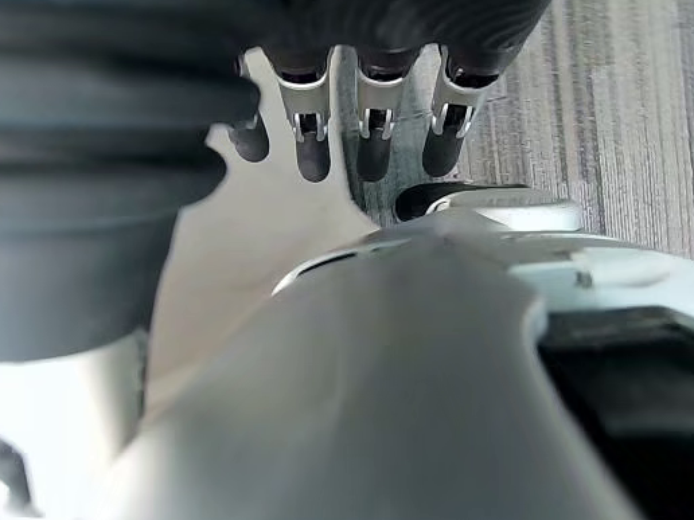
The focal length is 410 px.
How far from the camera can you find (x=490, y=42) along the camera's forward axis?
82 millimetres

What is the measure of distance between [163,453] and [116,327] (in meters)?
0.022

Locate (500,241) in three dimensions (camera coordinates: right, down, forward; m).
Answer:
(0.049, -0.006, 0.130)

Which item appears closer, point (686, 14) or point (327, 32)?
point (327, 32)

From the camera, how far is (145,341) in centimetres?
6.8

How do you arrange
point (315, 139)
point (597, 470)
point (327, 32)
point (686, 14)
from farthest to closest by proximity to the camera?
point (686, 14)
point (315, 139)
point (327, 32)
point (597, 470)

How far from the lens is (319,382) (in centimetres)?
7.0

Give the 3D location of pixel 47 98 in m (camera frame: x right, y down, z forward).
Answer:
(-0.034, -0.018, 0.045)

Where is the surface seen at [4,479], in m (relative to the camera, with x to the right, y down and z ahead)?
(-0.057, 0.037, 0.066)

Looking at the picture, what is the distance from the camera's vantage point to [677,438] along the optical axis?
0.063 meters

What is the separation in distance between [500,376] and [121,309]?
0.193ft

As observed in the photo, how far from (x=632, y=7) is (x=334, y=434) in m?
0.772

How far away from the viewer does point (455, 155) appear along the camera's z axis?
172 millimetres

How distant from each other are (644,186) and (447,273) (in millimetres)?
712

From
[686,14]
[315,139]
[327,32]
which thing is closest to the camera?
[327,32]

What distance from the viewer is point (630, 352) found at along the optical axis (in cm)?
7.7

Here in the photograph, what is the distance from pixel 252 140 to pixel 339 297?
0.110 m

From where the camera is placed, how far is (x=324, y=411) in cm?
6.5

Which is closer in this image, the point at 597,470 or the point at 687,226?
the point at 597,470

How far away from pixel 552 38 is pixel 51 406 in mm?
748

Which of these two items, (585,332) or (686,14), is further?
(686,14)

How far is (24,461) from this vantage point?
0.065 m

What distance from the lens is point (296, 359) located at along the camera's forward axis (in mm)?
75
